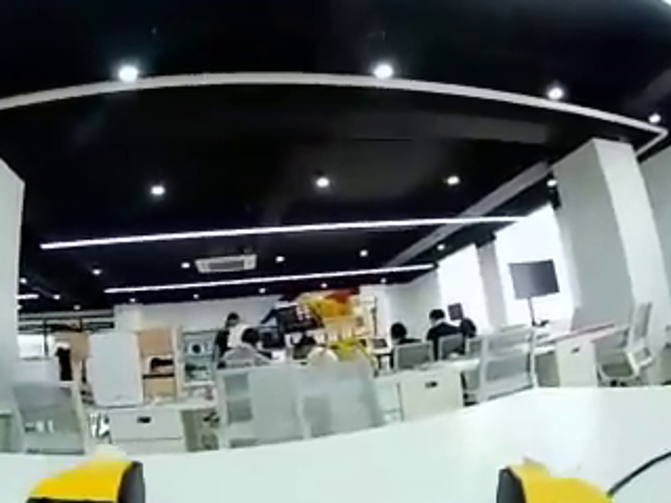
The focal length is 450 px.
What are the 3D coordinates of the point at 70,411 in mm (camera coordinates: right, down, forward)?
(-1383, 843, 1918)

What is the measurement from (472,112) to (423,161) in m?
0.91

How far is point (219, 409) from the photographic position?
6.784 feet

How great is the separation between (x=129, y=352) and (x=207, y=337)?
332.8 cm

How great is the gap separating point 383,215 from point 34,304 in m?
4.82

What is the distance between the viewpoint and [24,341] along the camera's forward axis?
4782mm

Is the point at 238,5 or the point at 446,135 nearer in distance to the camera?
the point at 238,5

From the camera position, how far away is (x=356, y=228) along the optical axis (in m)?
5.41

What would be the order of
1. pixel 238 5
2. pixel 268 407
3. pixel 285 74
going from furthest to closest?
pixel 285 74, pixel 238 5, pixel 268 407

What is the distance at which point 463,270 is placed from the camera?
5933 mm

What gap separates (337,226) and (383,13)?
3006 mm

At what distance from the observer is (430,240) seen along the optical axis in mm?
5682

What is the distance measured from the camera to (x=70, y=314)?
16.624 ft

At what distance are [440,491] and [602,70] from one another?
3933 mm

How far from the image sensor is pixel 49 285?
483.1 centimetres

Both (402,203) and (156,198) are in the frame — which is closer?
(156,198)

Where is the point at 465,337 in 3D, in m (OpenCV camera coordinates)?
(1.350, 0.883, 4.382)

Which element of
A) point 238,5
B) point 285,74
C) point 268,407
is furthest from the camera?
point 285,74

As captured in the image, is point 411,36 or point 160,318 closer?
point 411,36

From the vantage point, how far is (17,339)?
8.724ft

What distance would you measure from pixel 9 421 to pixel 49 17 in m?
2.48

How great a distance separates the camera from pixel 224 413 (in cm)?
205.8

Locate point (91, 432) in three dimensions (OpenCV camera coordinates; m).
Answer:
(-1.274, 0.955, 1.937)
